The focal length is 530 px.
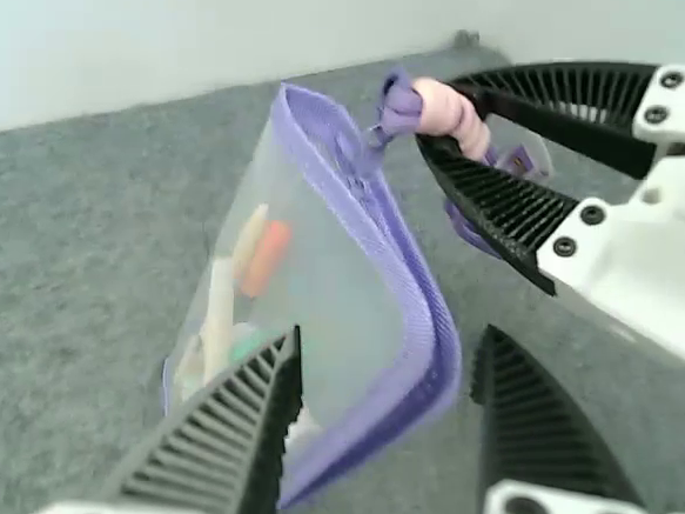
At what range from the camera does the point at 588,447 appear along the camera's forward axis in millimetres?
87

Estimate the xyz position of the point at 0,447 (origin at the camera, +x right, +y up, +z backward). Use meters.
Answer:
(-0.190, -0.106, -0.297)

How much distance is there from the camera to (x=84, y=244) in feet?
1.263

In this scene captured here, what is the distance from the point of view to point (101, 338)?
0.346 m

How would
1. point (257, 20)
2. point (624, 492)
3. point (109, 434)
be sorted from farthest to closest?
point (257, 20), point (109, 434), point (624, 492)

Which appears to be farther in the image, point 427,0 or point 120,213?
point 427,0

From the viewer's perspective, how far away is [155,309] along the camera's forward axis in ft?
1.205

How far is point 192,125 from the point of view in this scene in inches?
18.89

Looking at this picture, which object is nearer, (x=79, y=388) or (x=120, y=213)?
(x=79, y=388)

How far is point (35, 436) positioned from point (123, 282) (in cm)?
11.1

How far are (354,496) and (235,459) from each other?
25.7 centimetres

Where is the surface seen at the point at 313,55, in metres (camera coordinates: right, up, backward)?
(-0.032, 0.218, -0.579)

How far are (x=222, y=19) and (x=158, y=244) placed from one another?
0.781 feet

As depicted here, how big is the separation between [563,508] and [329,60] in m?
0.583

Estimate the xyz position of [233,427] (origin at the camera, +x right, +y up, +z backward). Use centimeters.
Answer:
(-2.0, -3.1, -9.6)

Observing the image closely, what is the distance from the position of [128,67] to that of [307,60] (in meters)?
0.189

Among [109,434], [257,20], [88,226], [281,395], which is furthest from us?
[257,20]

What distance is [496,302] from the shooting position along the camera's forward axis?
1.314 feet

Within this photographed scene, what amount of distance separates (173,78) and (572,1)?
469 mm

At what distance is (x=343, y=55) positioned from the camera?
60.3 cm

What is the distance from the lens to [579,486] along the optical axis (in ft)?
0.258

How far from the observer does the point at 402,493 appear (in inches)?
12.91

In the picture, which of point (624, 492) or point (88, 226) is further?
point (88, 226)
